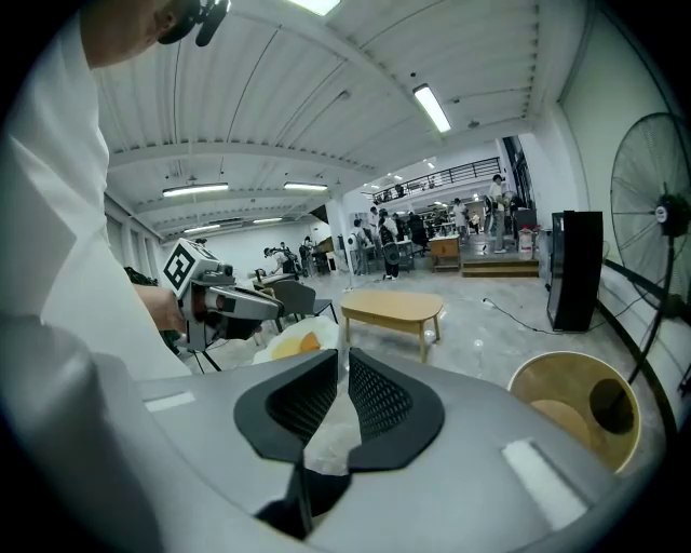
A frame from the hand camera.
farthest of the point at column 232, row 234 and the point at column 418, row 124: the point at column 232, row 234
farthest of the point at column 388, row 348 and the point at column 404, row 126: the point at column 404, row 126
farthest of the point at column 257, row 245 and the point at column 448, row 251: the point at column 257, row 245
